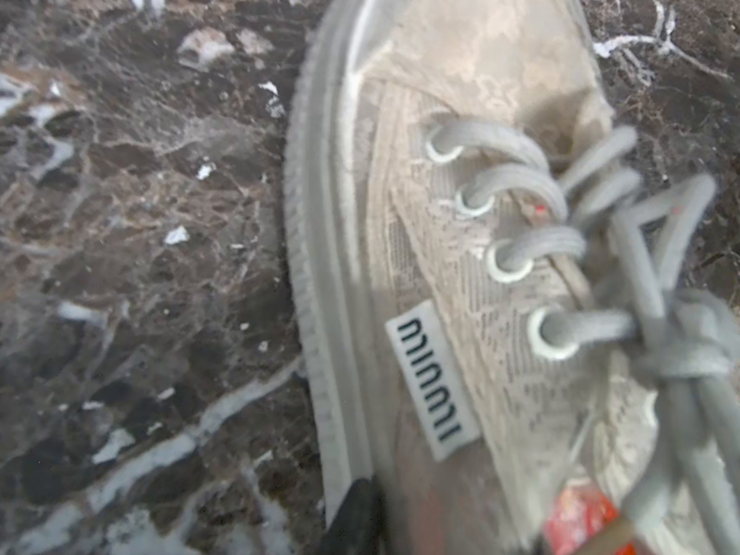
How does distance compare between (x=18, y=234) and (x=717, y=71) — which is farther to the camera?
(x=717, y=71)

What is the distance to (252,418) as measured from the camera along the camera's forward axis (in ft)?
0.443

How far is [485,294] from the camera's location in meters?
0.084

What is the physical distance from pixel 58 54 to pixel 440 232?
124 millimetres

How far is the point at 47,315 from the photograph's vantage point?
0.420 feet

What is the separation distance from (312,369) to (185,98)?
88 millimetres

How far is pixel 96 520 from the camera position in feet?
0.403

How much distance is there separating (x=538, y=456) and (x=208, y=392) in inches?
3.61

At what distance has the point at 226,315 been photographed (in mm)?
138

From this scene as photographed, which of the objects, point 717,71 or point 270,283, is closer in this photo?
point 270,283

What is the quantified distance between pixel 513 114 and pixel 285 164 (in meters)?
0.071

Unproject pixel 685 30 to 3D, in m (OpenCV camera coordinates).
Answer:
(0.167, -0.123, 0.220)

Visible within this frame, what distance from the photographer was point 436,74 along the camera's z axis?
4.36 inches

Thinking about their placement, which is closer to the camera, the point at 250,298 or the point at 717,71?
the point at 250,298

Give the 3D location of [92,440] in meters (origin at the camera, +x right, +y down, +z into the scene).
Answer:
(-0.066, 0.036, 0.126)

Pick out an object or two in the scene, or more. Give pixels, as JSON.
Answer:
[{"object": "shoe", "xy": [492, 189]}]

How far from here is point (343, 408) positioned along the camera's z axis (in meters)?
0.103

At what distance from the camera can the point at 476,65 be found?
0.380 feet
